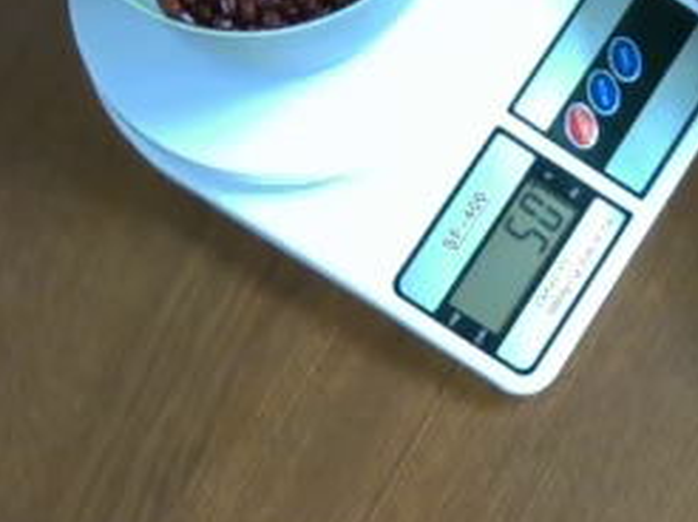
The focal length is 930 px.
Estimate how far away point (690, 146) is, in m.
0.32
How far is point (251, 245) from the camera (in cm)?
33.4
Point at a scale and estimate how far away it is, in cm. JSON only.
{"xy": [452, 168], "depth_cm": 31.2}
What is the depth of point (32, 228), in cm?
33.7
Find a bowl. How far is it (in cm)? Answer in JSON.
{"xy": [339, 41], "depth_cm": 27.3}
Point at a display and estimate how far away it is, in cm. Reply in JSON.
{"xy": [517, 253], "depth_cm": 31.2}
